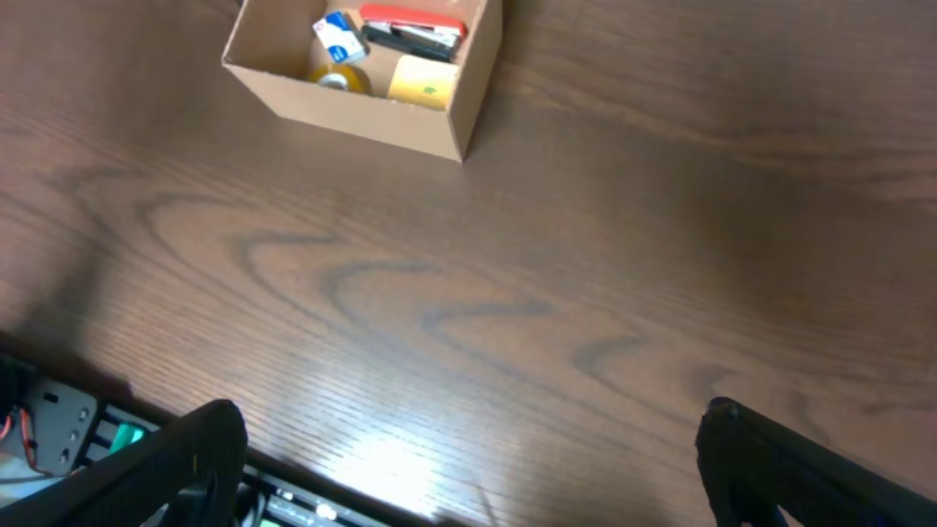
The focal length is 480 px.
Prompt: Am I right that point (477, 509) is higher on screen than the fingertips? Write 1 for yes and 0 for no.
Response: 0

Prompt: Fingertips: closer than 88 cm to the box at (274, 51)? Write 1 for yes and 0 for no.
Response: 1

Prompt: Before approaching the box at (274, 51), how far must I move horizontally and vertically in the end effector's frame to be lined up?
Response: left: 17.3 cm, then up: 6.6 cm

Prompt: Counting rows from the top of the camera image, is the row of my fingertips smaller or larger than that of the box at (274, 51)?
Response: larger

